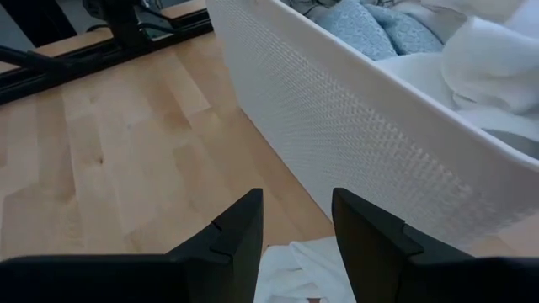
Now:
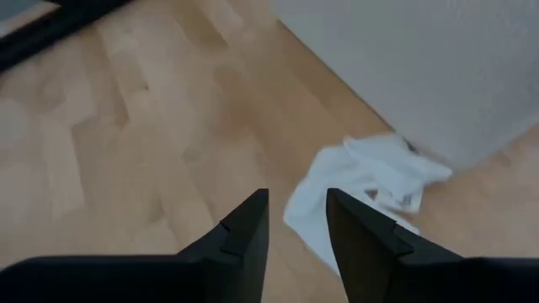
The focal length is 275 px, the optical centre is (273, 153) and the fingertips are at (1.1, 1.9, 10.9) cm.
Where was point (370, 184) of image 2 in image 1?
[312, 293]
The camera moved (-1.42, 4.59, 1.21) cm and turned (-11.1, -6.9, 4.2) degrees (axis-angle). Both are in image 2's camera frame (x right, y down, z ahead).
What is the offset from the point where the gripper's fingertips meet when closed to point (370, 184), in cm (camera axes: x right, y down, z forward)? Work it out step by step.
Match in image 1: (312, 293)
Lens distortion: small
Corrected for the turn = (312, 293) rotated by (11.1, 6.9, -4.2) degrees = (350, 230)
Disparity in y = 230 - 184 = 46 px
Pixels from centre = 230 - 153 = 77 px
Depth = (focal length * move down - pixels from centre * move ahead) / disparity = (275 * 4.59 - 77 * 1.21) / 46 = (1262.25 - 93.17) / 46 = 1169.08 / 46 = 25.4 cm
Right of the camera = (x - centre x) * depth / focal length = (370 - 273) * 25.4 / 275 = 9.0 cm
Down from the camera = (y - centre y) * depth / focal length = (184 - 153) * 25.4 / 275 = 2.9 cm
From the fingertips = (right, down, depth) - fingertips = (9.0, 2.9, 25.4) - (1.1, 1.9, 10.9) = (7.9, 1.0, 14.5) cm
Is that point where the fingertips would close? no
